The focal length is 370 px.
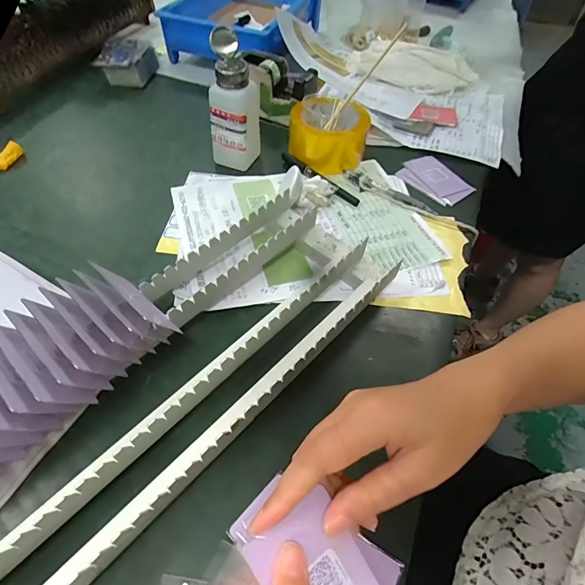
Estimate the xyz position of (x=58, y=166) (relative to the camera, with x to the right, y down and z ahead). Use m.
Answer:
(-0.325, -0.173, 0.510)

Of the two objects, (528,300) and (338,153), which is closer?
(338,153)

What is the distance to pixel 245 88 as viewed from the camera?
45.0cm

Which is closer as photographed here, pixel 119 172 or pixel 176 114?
pixel 119 172

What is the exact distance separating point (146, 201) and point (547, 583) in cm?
55.2

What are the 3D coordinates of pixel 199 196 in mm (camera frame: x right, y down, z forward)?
(-120, -122, 477)

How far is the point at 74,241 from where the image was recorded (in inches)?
16.77

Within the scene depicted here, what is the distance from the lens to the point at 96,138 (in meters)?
0.551

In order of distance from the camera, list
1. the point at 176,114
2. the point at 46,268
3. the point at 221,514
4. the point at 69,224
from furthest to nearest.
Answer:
the point at 176,114
the point at 69,224
the point at 46,268
the point at 221,514

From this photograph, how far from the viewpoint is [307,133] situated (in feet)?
1.657

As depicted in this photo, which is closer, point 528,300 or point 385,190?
point 385,190

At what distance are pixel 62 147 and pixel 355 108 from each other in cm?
42.0

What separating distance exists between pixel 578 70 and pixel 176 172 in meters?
0.793

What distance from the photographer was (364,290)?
389 millimetres

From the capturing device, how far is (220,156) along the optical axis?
1.689 ft

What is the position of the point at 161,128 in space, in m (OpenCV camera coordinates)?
(-0.201, -0.250, 0.570)

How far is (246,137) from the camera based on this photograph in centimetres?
48.6

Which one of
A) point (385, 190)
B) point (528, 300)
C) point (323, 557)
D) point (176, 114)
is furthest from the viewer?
point (528, 300)

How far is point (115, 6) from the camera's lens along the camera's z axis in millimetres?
699

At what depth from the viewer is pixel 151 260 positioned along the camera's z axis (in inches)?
16.45

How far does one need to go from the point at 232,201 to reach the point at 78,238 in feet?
0.615

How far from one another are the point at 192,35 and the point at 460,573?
2.678ft

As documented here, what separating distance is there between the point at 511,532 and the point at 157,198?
0.523 metres
